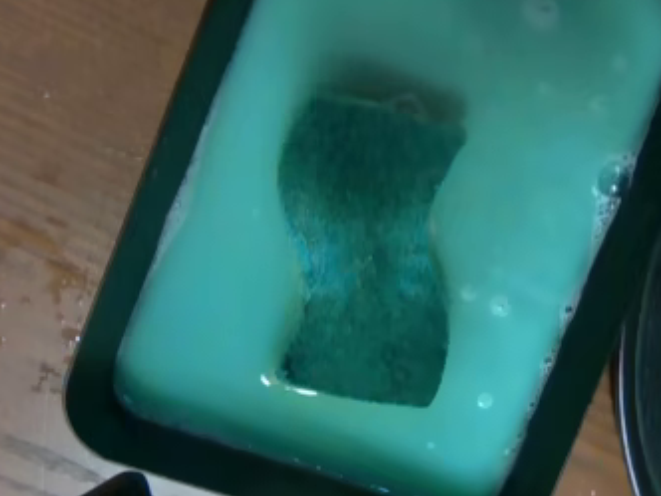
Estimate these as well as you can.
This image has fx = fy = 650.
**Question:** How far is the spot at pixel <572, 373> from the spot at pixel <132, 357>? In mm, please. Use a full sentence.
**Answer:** The spot at pixel <572, 373> and the spot at pixel <132, 357> sit about 182 mm from each other.

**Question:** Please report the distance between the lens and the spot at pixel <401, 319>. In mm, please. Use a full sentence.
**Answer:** The distance from the camera to the spot at pixel <401, 319> is 250 mm.

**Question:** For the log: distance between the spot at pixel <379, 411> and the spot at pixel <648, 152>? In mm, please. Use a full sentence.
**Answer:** Going straight from the spot at pixel <379, 411> to the spot at pixel <648, 152> covers 162 mm.

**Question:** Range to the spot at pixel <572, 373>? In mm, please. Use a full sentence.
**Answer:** The camera is separated from the spot at pixel <572, 373> by 264 mm.

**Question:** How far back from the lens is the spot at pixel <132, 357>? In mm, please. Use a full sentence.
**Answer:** Relative to the camera, the spot at pixel <132, 357> sits at a depth of 270 mm.

